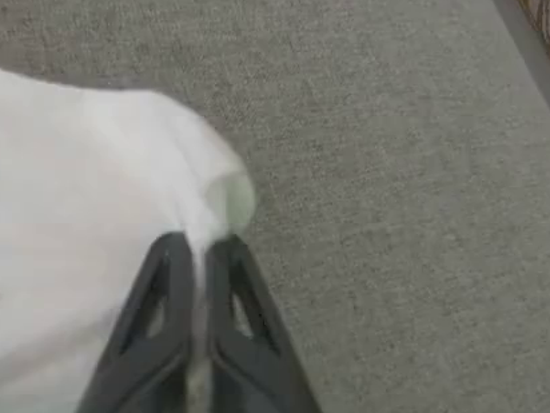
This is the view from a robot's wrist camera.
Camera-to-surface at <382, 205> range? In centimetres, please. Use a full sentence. The distance between the lens and the surface at <382, 205> is 19.1 cm.
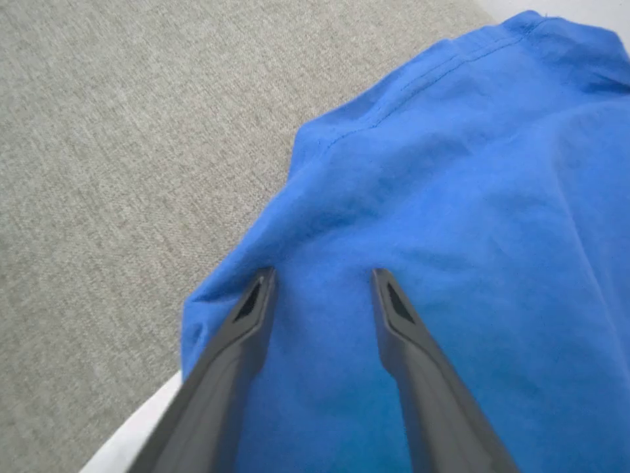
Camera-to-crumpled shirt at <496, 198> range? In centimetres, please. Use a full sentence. The distance between the lens and the crumpled shirt at <496, 198> is 12.3 cm.
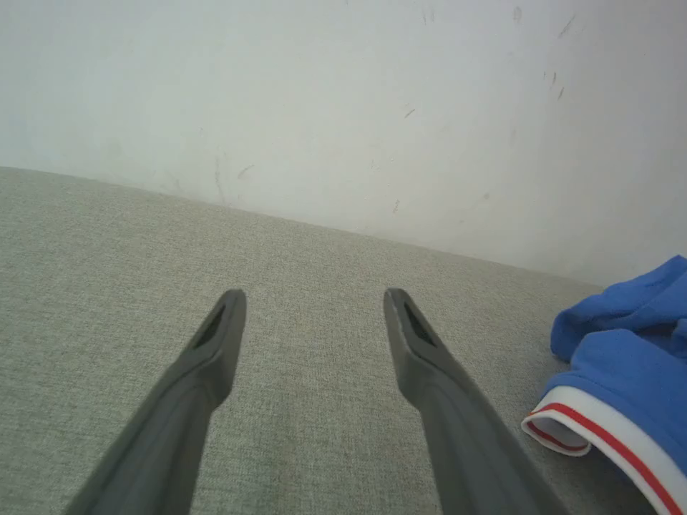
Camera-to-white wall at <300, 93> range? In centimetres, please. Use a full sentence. The distance between the lens and the white wall at <300, 93> is 45.0 cm.
